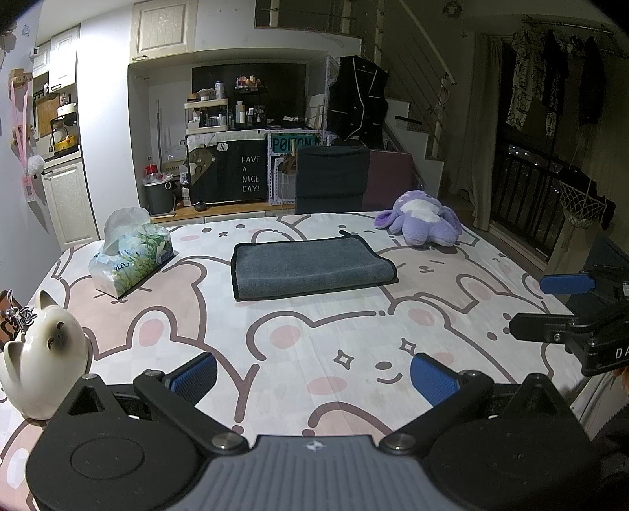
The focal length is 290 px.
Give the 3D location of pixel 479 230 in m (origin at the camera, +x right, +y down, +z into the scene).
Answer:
(1.795, -0.604, 2.762)

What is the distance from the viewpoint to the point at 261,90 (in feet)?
6.012

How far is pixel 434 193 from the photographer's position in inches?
100.07

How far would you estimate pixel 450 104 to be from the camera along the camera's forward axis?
7.731 feet

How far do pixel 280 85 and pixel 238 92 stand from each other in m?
0.442

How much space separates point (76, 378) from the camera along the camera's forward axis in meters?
0.293

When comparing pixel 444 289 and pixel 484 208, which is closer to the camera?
pixel 444 289

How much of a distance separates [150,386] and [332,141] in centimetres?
223.7

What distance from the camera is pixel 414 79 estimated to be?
187.3cm

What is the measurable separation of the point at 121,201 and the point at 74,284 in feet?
5.836

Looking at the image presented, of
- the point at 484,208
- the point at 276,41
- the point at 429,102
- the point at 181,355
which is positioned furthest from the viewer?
the point at 484,208

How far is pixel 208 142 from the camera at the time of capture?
190.5 cm

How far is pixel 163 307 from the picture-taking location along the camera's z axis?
456 mm

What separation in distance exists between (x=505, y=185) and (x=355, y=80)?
196.5 cm

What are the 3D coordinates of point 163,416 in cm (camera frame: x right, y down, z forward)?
(-4.3, 3.7, 7.1)

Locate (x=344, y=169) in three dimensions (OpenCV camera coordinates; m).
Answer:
(0.154, -0.583, 1.373)

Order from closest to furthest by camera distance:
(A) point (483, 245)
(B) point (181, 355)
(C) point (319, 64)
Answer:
1. (B) point (181, 355)
2. (A) point (483, 245)
3. (C) point (319, 64)

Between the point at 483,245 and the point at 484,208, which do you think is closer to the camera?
the point at 483,245

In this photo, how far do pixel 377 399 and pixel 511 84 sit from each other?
335.0 cm

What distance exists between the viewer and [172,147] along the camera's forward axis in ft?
6.993

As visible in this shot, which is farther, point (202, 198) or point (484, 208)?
point (484, 208)

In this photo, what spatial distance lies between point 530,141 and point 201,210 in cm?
313.0

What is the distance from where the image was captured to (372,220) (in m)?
0.798
